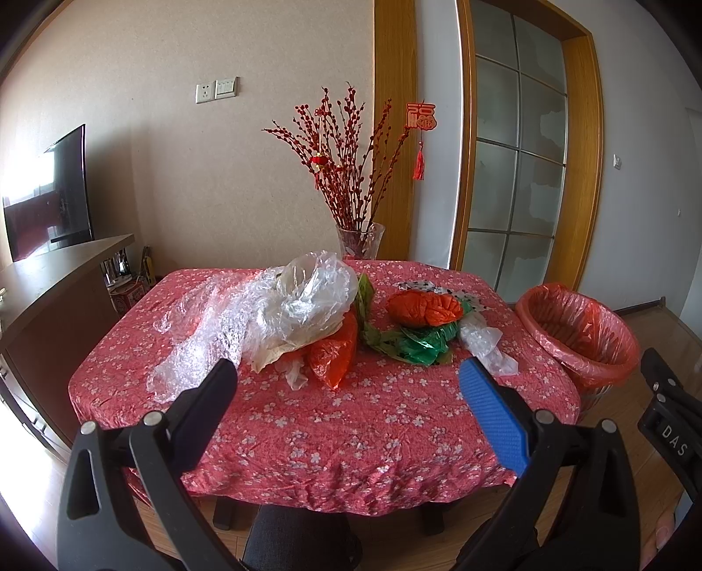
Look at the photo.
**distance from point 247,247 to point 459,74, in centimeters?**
113.5 cm.

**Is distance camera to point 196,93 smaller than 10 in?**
No.

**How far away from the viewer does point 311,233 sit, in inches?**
41.1 in.

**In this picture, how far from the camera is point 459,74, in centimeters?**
76.5 cm.

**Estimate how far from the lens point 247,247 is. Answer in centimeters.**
104.4 cm.

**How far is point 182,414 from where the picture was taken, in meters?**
0.067 m.

